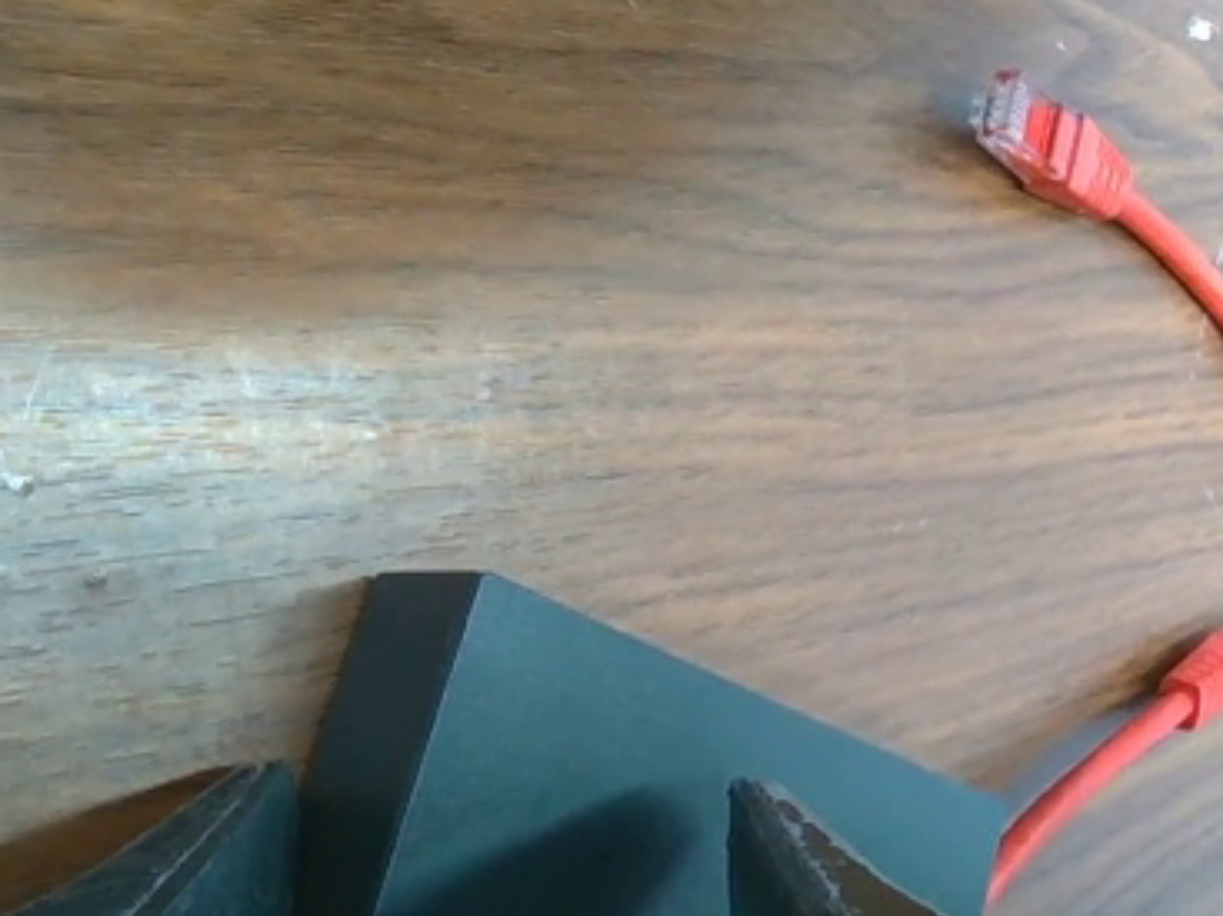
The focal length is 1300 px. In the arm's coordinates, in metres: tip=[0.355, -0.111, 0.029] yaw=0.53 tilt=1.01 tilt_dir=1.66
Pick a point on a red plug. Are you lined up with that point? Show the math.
Red plug: pixel (1051, 148)
Going straight down, the gripper lands at: (509, 804)
Offset right in the picture ≈ 0.115 m
Offset up in the picture ≈ 0.104 m
Picture right, in the arm's axes = (cos(yaw), sin(yaw)) = (cos(0.53), sin(0.53)) = (0.863, 0.506)
Picture up, in the arm's axes = (-sin(yaw), cos(yaw)) = (-0.506, 0.863)
Move = offset right × picture right + offset up × picture up = 0.115 × (0.863, 0.506) + 0.104 × (-0.506, 0.863) = (0.047, 0.148) m
Target = tip + move = (0.355, -0.111) + (0.047, 0.148) = (0.402, 0.037) m
Length of the move = √(0.047² + 0.148²) = 0.155 m
Lined up (within 0.02 m)? 0.155 ≥ 0.02, so no
